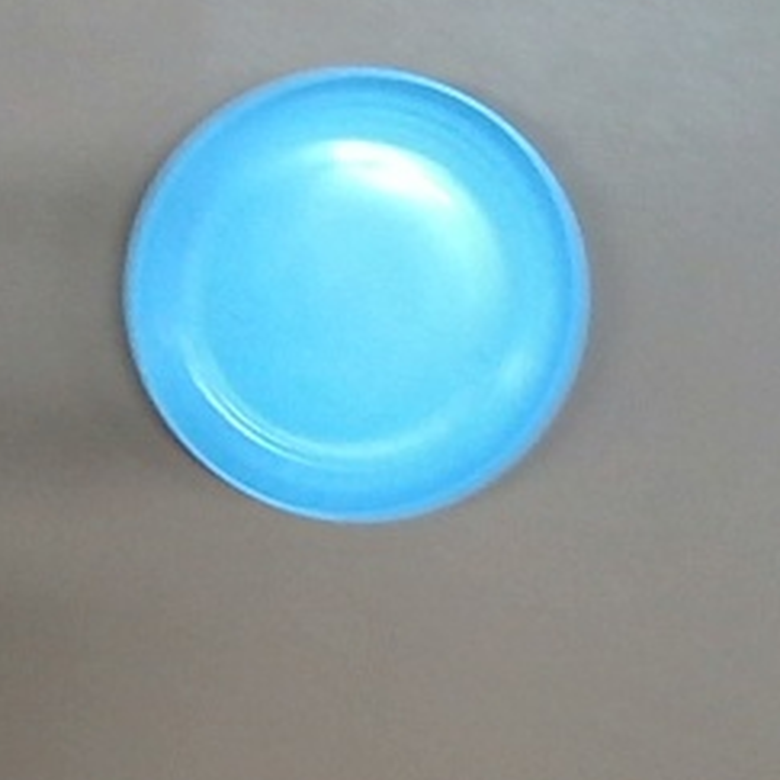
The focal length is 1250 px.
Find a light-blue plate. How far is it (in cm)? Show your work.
Position in the image: (357, 290)
Edge pixels: (123, 295), (589, 295)
Apparent span = 589 − 123 = 466 px
Physical span ≈ 20.0 cm
Distance from the camera = focal length × physical span ÷ apparent span = 1250 × 20.0 ÷ 466 = 53.6 cm
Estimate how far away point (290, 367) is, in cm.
55.5
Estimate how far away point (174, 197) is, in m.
0.531
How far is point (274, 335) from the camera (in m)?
0.552
